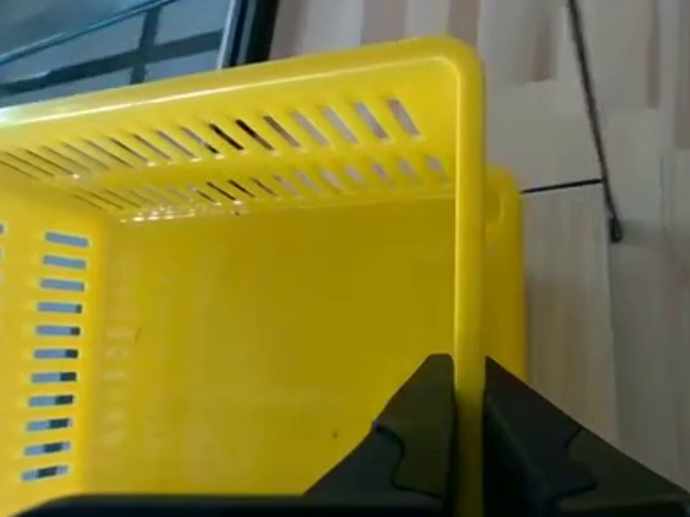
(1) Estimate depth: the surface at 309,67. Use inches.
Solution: Estimated at 4.7 inches.
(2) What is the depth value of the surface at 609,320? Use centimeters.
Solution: About 22.5 centimeters.
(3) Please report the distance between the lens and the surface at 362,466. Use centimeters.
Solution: It's roughly 6.3 centimeters from the lens.
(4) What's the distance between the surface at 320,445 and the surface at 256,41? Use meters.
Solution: Roughly 0.296 meters in a straight line.
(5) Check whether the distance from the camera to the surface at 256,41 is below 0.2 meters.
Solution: Nope
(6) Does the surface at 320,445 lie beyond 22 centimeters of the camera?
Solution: Nope
